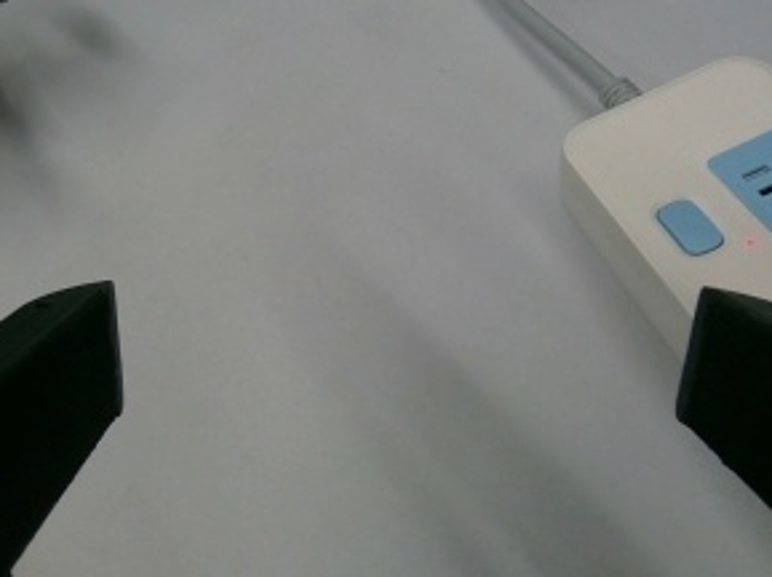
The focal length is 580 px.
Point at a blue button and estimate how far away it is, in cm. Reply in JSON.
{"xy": [690, 225], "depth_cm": 16.4}
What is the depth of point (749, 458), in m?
0.080
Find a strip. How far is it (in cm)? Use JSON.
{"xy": [762, 204], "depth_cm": 16.0}
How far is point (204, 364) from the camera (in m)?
0.225
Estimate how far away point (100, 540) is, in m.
0.203
